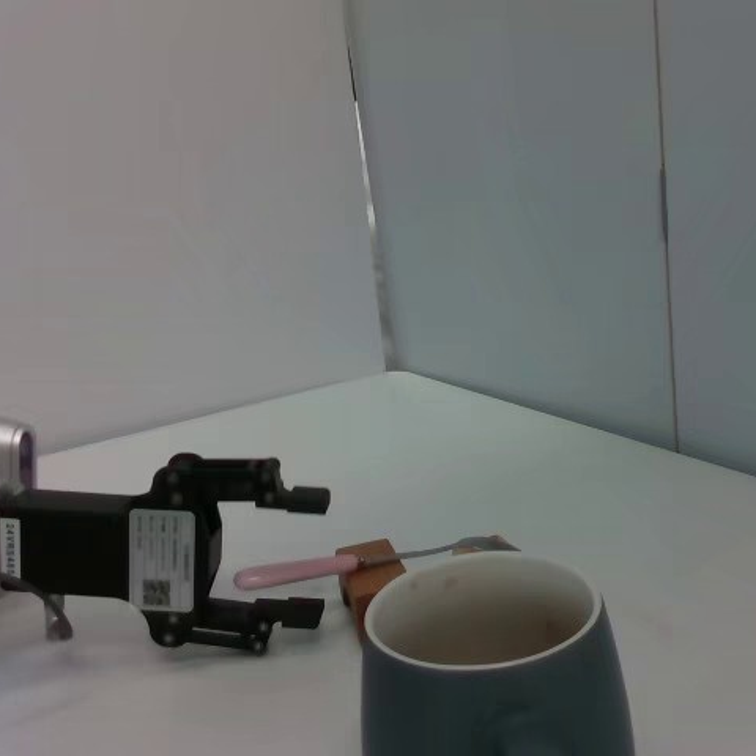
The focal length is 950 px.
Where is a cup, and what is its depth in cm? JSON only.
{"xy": [465, 652], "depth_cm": 33.2}
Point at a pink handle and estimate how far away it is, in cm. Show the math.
Pixel: (266, 575)
Edges: (235, 581), (359, 560)
Size in the image = √((359 - 235)² + (581 - 560)²) = 126 px
Real size ≈ 6.2 cm
Depth = focal length × real size / size in the image = 950 × 6.2 / 126 = 46.7 cm
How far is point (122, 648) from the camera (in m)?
0.491
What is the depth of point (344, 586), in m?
0.489
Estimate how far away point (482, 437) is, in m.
0.777
